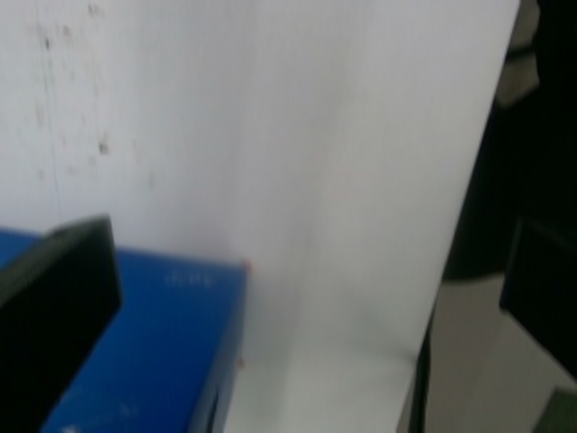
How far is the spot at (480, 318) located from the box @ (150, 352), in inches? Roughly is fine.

40 in

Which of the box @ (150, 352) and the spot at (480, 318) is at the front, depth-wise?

the box @ (150, 352)

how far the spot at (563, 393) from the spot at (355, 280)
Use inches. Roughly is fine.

46 in

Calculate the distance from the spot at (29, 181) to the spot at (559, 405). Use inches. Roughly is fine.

54 in

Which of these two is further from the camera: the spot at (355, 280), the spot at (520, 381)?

the spot at (520, 381)

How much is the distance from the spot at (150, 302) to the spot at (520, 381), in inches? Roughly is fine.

47 in

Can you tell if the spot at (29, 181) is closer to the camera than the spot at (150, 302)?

no

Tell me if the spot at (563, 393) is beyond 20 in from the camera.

yes

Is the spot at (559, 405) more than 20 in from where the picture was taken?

yes

